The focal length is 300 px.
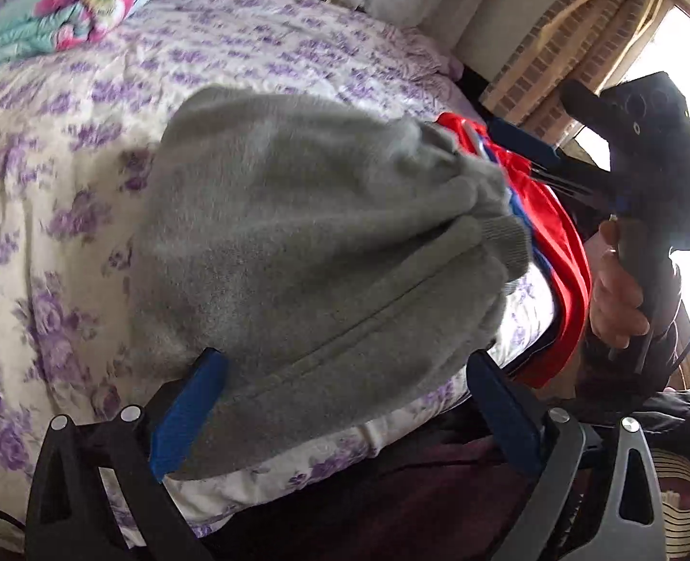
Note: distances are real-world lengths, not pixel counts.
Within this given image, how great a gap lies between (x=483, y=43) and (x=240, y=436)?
1.244 meters

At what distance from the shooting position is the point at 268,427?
0.108 meters

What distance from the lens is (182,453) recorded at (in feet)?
0.224

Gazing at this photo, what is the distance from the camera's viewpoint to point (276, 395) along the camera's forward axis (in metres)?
0.111

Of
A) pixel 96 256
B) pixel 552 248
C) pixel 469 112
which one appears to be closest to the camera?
pixel 96 256

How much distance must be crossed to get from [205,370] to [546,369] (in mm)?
620

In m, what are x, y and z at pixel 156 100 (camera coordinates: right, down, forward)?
(-0.201, -0.190, 0.222)

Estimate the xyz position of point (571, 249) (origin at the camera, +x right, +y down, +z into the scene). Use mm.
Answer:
(417, -54, 424)

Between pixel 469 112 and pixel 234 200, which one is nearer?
pixel 234 200

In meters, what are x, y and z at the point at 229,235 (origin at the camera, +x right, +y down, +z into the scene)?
(-0.048, -0.019, 0.115)

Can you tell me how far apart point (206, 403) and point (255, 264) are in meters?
0.058

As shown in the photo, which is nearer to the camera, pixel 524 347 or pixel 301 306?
pixel 301 306

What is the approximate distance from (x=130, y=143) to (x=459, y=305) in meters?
0.272

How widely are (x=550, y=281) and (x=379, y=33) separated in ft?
2.680

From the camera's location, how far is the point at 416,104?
23.31 inches

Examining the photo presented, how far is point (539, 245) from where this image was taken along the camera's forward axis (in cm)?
40.0

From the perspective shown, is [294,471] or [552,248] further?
[552,248]

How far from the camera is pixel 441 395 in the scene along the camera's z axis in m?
0.201

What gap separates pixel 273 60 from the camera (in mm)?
399

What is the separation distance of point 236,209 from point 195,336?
0.058m

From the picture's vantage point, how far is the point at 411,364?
0.118m

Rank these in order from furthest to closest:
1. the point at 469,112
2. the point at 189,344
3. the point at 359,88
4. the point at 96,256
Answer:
the point at 469,112, the point at 359,88, the point at 96,256, the point at 189,344

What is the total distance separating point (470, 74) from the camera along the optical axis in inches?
31.29
